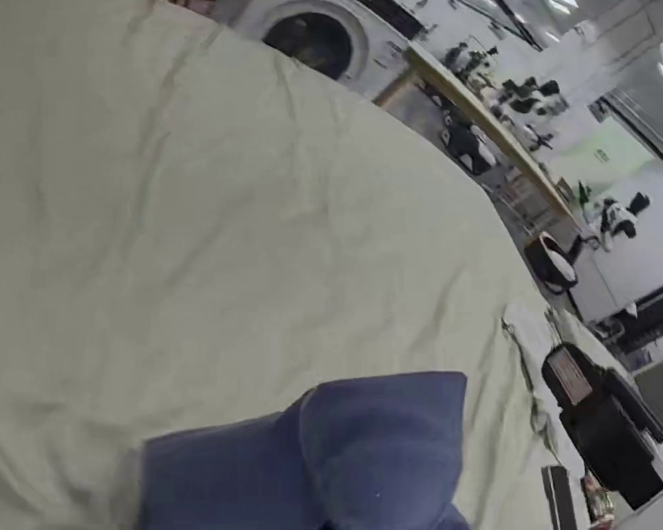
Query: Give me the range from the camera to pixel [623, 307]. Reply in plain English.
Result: I'd say 3777mm.
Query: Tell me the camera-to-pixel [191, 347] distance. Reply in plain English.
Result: About 274mm from the camera.
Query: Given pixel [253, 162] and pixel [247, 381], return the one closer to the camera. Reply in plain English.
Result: Going with pixel [247, 381].
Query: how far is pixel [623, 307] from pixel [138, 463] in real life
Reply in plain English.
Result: About 5183mm, straight-line.
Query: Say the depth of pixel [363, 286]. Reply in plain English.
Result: Roughly 456mm from the viewpoint.
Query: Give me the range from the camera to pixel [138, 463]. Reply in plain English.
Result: Depth: 194mm.
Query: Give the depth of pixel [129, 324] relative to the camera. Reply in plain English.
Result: Depth: 252mm.
